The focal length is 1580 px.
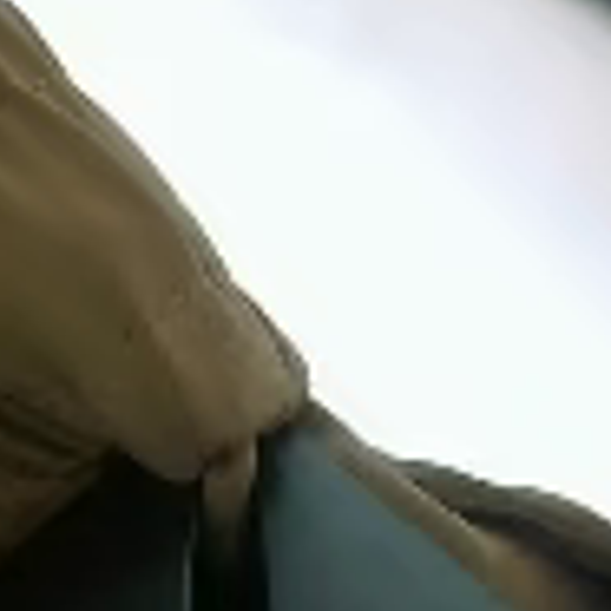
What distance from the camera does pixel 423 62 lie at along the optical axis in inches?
28.85

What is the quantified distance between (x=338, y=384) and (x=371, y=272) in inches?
2.26

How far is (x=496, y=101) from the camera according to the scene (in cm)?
74.0

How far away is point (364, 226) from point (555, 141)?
128mm

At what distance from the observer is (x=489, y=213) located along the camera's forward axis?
27.56 inches

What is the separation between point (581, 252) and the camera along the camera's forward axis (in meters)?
0.712

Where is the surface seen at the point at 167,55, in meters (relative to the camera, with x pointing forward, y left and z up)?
(0.664, 0.058, 0.106)

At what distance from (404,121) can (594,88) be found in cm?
12.1

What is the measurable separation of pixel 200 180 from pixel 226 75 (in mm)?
61

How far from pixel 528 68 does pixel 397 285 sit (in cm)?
16.5

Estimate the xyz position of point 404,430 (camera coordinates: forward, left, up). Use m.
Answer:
(0.621, -0.038, -0.048)

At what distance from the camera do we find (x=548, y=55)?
0.774 m

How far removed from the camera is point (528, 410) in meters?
0.653

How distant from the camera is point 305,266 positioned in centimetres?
64.0

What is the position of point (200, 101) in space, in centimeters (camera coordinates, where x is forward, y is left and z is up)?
(65.9, 4.4, 8.5)

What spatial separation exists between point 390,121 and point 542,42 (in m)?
0.117

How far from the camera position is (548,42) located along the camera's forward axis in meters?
0.780

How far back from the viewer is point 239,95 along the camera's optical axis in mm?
671
